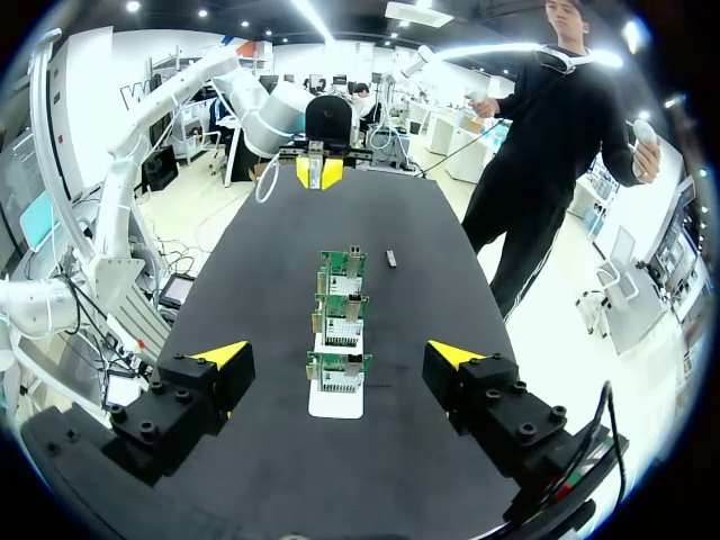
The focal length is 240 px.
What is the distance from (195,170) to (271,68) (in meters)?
3.362

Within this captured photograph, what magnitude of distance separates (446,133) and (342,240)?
3.879 metres

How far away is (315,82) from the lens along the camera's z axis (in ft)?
7.014

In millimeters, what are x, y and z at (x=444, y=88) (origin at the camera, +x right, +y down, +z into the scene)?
(2480, -4397, 4414)

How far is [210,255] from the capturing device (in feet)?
1.672

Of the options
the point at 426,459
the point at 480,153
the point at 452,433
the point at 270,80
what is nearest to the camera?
the point at 426,459

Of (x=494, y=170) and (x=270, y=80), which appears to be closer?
(x=494, y=170)

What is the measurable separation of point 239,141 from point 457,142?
2780mm

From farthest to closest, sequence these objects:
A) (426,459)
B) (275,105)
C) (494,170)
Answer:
(494,170) > (275,105) > (426,459)

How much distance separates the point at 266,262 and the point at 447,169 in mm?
3384

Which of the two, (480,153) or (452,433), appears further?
(480,153)

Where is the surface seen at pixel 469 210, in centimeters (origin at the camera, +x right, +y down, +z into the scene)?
(60.2, -25.3, 103.4)

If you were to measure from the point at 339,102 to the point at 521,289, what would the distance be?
1.055 meters

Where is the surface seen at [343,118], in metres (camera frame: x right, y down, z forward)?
(-0.004, -0.203, 0.292)

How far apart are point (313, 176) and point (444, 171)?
136.60 inches

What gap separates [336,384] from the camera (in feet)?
0.949

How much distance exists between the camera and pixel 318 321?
12.35 inches

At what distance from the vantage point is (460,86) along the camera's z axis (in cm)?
433.6

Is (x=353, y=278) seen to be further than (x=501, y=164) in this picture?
No

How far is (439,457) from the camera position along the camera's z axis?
243 mm

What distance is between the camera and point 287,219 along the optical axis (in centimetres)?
62.7

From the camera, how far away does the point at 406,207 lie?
28.05 inches

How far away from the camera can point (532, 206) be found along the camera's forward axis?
25.90 inches
